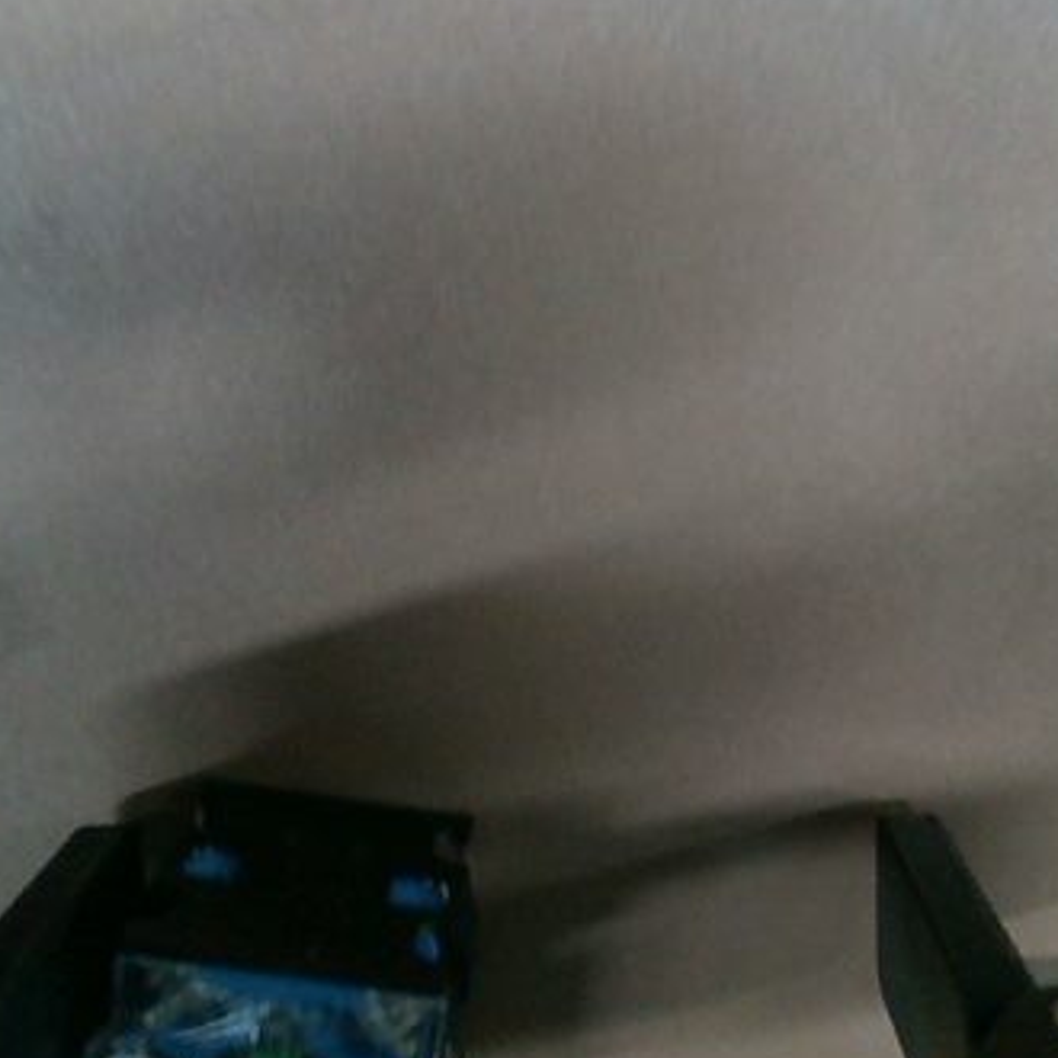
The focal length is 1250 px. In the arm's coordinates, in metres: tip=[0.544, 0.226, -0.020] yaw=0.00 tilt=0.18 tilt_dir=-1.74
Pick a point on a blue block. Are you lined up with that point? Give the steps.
Blue block: pixel (283, 979)
Going straight down, the gripper lands at: (512, 841)
Gap right in the picture ≈ -0.018 m
Gap up in the picture ≈ 0.016 m (as if seen from straight overhead; perspective puts the point's pixel below the landing spot)
Picture right, in the arm's axes = (cos(yaw), sin(yaw)) = (cos(0.00), sin(0.00)) = (1.000, 0.000)
Picture up, in the arm's axes = (-sin(yaw), cos(yaw)) = (0.000, 1.000)
Move = gap right × picture right + gap up × picture up = -0.018 × (1.000, 0.000) + 0.016 × (0.000, 1.000) = (-0.018, 0.016) m
Target = tip + move = (0.544, 0.226) + (-0.018, 0.016) = (0.526, 0.242) m
Length of the move = √((-0.018)² + 0.016²) = 0.024 m
Lined up (within 0.02 m)? 0.024 ≥ 0.02, so no
